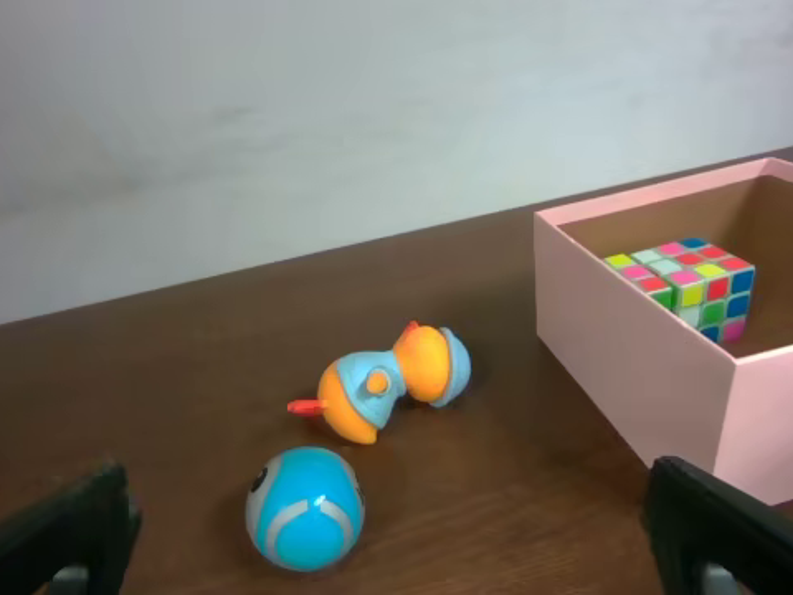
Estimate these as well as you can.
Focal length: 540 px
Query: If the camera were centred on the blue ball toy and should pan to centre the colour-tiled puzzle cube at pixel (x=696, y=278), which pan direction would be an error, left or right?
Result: left
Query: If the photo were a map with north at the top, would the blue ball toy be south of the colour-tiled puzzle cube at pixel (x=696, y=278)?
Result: yes
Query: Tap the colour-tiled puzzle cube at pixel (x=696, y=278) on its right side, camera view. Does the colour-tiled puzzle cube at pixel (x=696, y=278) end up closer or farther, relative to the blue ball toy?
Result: closer
